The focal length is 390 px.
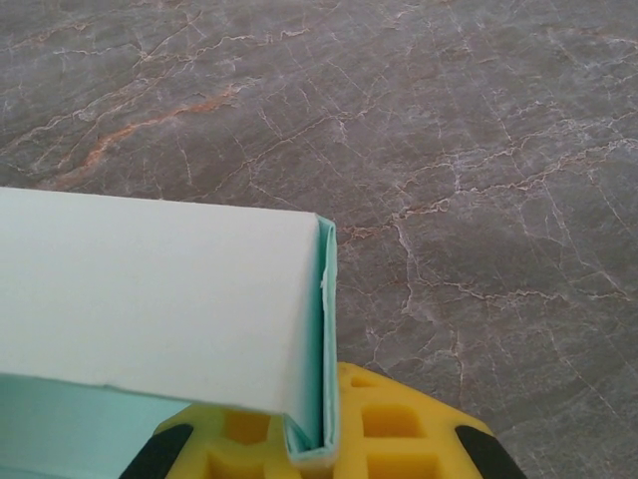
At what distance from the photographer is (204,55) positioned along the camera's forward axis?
0.725ft

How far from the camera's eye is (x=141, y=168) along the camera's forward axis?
0.641 ft

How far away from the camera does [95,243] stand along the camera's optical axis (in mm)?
71

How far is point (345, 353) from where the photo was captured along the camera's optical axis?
6.15 inches

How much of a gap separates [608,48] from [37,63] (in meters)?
0.32

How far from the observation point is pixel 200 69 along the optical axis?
21.7 cm

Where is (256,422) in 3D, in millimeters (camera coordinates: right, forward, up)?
(-12, 71, -34)

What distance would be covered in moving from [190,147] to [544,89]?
183 mm

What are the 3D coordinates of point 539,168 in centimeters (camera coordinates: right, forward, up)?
(10.1, 18.1, 3.2)

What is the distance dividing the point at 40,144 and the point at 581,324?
0.27 metres

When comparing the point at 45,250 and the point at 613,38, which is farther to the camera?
the point at 613,38

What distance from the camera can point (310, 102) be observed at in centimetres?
20.4

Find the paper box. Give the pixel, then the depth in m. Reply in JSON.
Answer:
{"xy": [151, 289], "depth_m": 0.065}

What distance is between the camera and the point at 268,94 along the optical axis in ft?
0.68

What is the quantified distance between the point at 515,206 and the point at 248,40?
0.17 m

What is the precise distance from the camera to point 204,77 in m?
0.21

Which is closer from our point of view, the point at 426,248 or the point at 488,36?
the point at 426,248

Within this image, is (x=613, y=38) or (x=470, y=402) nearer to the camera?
(x=470, y=402)
